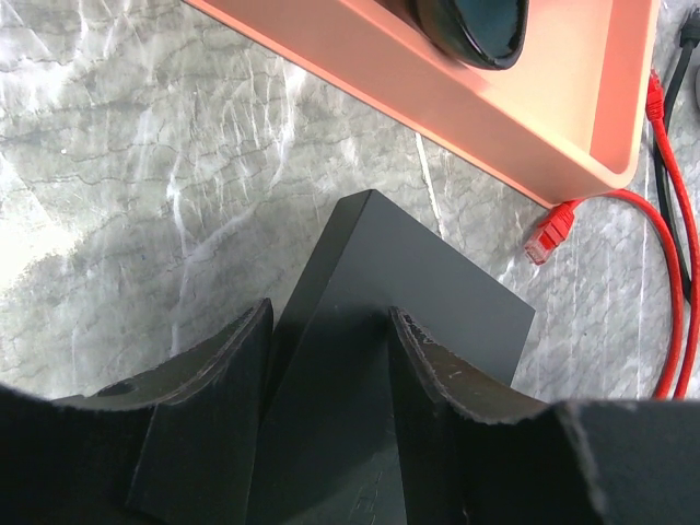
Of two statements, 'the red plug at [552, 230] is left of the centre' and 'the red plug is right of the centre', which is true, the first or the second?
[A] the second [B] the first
A
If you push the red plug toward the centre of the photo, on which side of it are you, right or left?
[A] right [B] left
A
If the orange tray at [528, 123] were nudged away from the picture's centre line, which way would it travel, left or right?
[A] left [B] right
B
